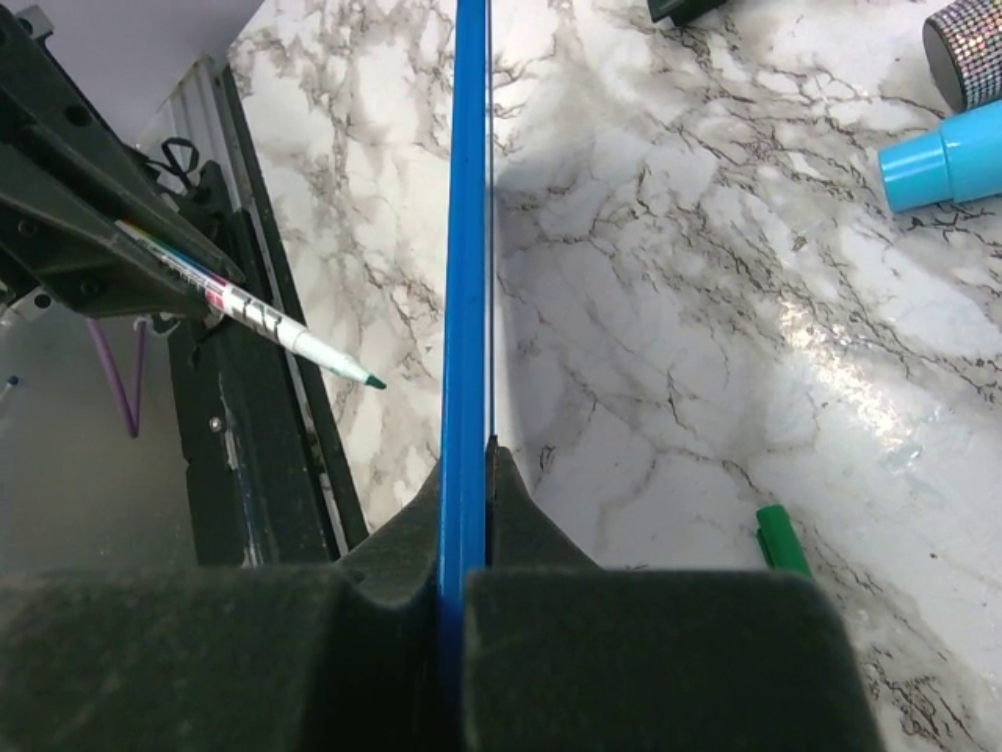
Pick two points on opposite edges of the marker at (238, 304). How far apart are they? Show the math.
Real size: about 9.5 cm
Opposite edges: (156, 256), (381, 389)
Size in pixels = sqrt((381 - 156)^2 + (389 - 256)^2) = 261 px
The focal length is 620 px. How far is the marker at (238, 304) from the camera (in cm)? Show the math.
Depth = focal length * real size / size in pixels = 620 * 9.5 / 261 = 22.6 cm
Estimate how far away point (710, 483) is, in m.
0.26
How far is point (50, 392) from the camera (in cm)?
69.1
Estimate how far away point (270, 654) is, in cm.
3.2
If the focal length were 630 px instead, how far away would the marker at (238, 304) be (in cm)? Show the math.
Depth = focal length * real size / size in pixels = 630 * 9.5 / 261 = 22.9 cm
